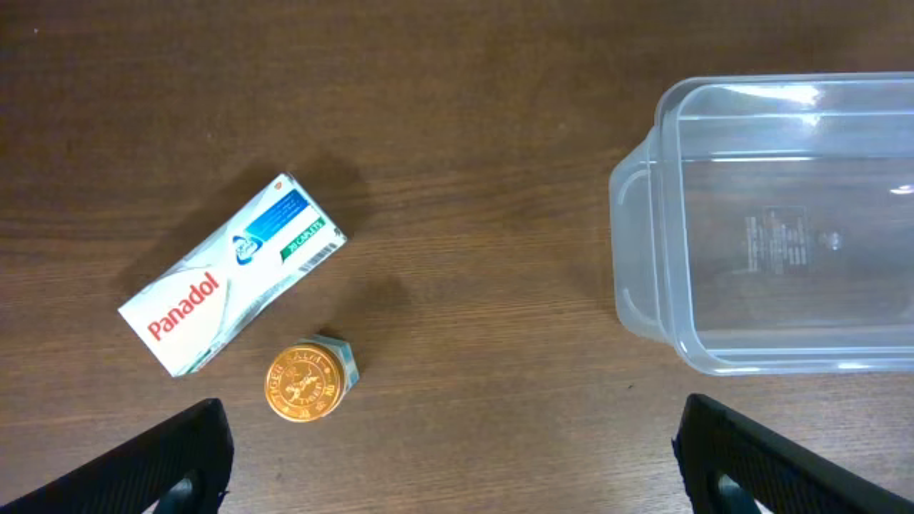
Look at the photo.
Is the small gold-lidded jar within 50 millimeters of the gripper's line of approach?

No

Looking at the image, is the container at (763,184) situated on the gripper's left or right? Reply in plain English.

Easy: right.

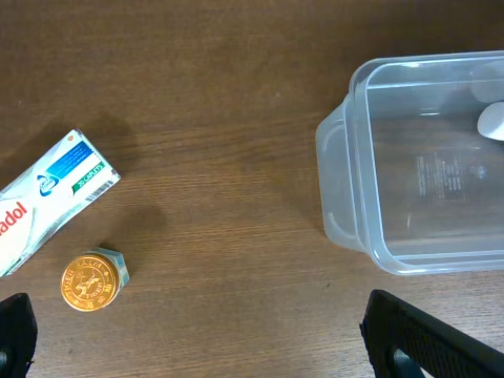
Looking at the image, is the small gold-lidded jar situated on the gripper's left or right? Reply in plain English.

Easy: left.

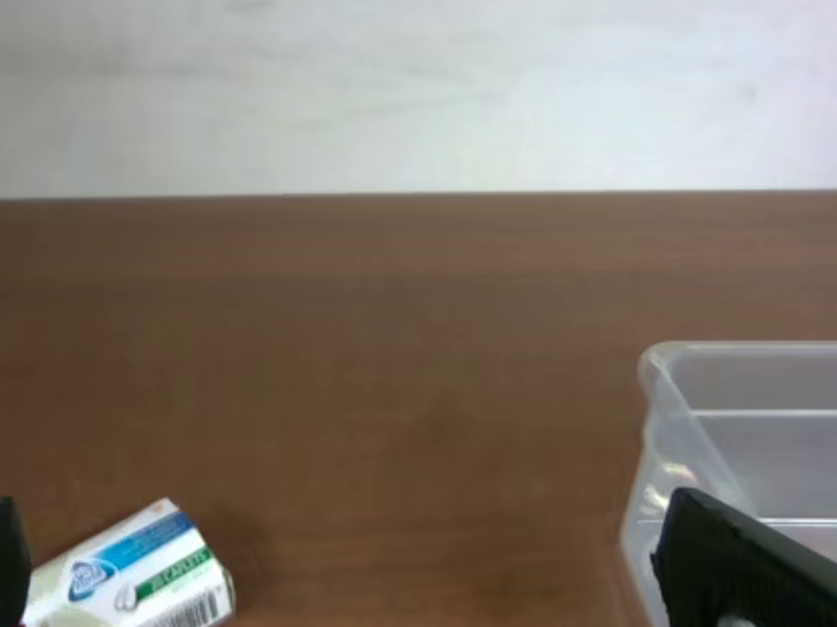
Looking at the image, is the container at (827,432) situated on the gripper's left or right? Reply in plain English.

Easy: right.

